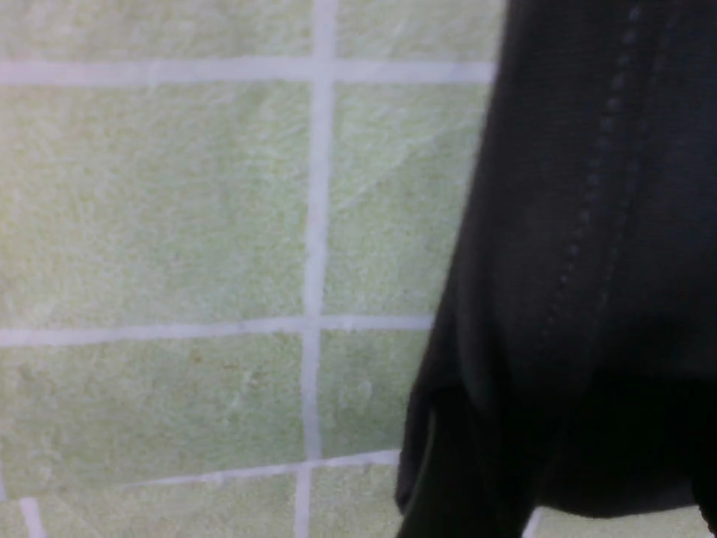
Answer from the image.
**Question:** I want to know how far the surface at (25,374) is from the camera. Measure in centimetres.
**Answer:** 10.0 cm.

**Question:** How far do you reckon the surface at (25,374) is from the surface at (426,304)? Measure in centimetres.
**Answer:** 6.2 cm.

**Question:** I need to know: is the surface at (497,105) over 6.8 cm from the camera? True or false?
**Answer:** True.

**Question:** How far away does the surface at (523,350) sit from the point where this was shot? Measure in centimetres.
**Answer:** 10.5 cm.

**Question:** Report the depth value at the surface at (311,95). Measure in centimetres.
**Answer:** 8.4 cm.

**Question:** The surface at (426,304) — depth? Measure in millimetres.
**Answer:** 106 mm.

